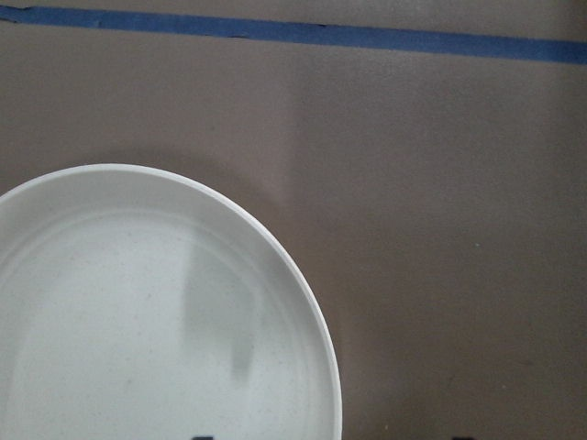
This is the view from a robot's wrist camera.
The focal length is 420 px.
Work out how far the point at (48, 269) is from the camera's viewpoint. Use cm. ~20.7 cm
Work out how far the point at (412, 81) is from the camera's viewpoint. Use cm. ~19.8 cm
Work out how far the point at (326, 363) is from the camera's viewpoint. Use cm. ~17.8 cm
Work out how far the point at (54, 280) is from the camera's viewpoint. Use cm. ~20.8 cm
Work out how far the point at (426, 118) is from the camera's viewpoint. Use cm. ~19.7 cm
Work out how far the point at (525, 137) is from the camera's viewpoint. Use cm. ~19.1 cm
